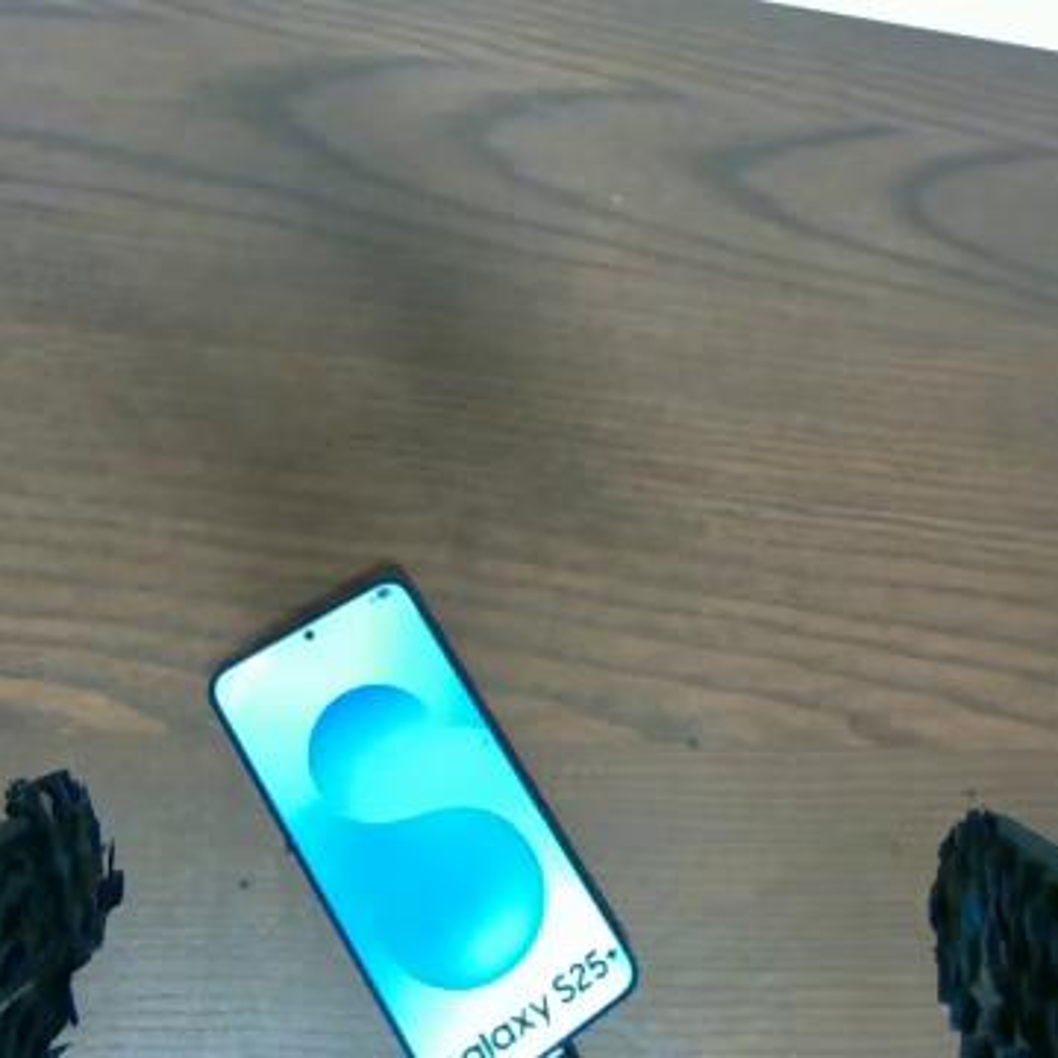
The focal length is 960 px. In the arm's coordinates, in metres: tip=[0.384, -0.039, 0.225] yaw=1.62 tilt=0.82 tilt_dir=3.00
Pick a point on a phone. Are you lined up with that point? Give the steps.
Phone: at (465, 906)
Where the gripper would land, going straight down: (376, 866)
Error right in the picture ≈ 0.029 m
Error up in the picture ≈ -0.012 m
Picture right, in the arm's axes = (cos(yaw), sin(yaw)) = (cos(1.62), sin(1.62)) = (-0.049, 0.999)
Picture up, in the arm's axes = (-sin(yaw), cos(yaw)) = (-0.999, -0.049)
Move = error right · picture right + error up · picture up = 0.029 · (-0.049, 0.999) + (-0.012) · (-0.999, -0.049) = (0.011, 0.030) m
Target = tip + move = (0.384, -0.039) + (0.011, 0.030) = (0.395, -0.009) m
Distance to move = √(0.011² + 0.030²) = 0.032 m
Lined up (within 0.02 m)? 0.032 ≥ 0.02, so no
